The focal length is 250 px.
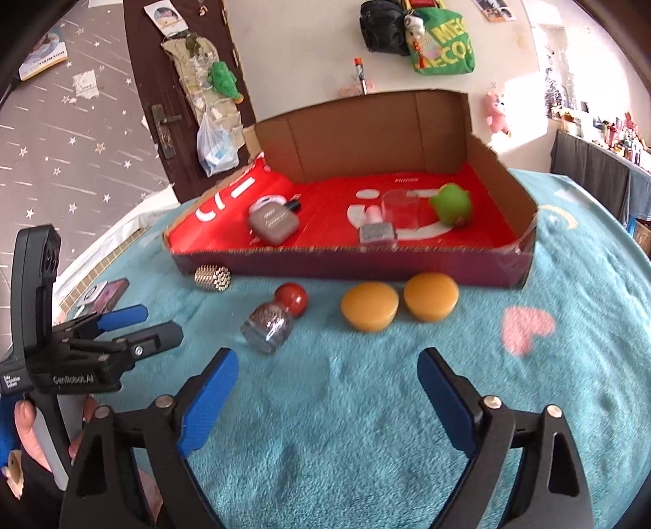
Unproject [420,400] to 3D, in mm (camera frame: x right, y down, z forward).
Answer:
(52, 65, 120)

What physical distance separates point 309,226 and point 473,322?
0.207 meters

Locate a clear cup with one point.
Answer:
(400, 211)

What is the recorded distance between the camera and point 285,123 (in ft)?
1.184

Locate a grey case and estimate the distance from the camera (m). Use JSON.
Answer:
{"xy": [274, 222], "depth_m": 0.265}

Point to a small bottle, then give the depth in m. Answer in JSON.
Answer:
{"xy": [376, 232], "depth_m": 0.211}

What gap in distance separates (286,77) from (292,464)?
1627 millimetres

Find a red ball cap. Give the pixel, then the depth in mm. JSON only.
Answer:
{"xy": [291, 299], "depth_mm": 179}

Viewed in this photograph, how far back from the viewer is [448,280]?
15.8cm

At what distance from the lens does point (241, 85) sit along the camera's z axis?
1.106m

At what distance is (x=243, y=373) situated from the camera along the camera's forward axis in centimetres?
15.9

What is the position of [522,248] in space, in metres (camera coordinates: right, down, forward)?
(0.126, -0.022, 0.123)

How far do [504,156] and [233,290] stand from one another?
5.037 feet

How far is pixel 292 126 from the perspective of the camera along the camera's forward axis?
362 mm

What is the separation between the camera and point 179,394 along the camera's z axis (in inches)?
2.74

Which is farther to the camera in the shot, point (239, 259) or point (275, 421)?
point (239, 259)

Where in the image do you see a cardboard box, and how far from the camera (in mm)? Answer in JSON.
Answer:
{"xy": [345, 269], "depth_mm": 192}

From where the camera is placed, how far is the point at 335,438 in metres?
0.115

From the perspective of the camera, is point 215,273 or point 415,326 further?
point 215,273

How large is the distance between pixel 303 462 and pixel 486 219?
254 millimetres

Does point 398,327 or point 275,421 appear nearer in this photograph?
point 275,421

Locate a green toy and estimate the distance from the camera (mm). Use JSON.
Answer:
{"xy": [451, 203], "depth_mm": 217}

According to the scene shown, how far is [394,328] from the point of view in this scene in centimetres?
16.2
